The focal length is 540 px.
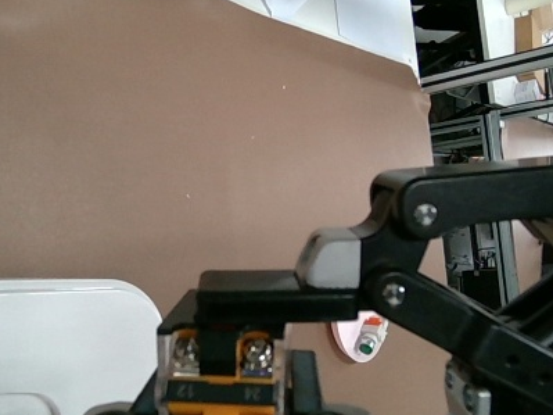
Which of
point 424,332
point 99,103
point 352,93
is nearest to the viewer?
point 424,332

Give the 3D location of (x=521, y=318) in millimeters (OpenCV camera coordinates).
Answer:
(62, 28, 137)

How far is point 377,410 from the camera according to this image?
1.026 meters

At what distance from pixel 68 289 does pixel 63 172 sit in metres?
0.199

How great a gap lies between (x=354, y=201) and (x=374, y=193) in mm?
878

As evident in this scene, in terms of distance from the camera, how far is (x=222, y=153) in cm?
74.8

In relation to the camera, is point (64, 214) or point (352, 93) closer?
point (64, 214)

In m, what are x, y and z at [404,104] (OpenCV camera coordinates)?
(0.294, -0.237, 1.237)

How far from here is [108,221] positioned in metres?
0.593

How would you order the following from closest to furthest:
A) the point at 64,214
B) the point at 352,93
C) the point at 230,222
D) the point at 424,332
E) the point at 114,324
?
the point at 424,332, the point at 114,324, the point at 64,214, the point at 230,222, the point at 352,93

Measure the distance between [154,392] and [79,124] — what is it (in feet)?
1.621

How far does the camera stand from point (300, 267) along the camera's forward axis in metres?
0.136

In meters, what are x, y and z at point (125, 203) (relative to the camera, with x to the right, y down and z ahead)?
(-0.173, -0.005, 0.612)

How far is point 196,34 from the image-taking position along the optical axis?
2.381ft

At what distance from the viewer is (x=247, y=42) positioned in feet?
2.664

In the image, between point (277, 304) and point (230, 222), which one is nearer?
point (277, 304)

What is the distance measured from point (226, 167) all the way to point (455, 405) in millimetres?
634

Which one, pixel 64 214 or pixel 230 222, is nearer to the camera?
pixel 64 214

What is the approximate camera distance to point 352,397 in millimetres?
964

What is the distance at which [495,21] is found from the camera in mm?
2075

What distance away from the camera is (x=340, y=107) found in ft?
3.324

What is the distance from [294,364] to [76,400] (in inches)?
11.58

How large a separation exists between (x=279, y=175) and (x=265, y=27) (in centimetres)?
23.8
